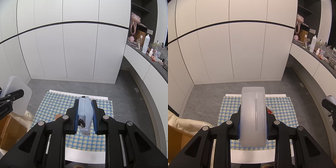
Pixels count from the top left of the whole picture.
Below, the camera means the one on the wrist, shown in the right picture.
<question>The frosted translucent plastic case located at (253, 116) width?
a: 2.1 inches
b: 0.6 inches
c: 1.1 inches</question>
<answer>c</answer>
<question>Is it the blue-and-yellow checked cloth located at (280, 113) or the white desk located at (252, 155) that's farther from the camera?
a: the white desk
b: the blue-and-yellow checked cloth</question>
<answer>b</answer>
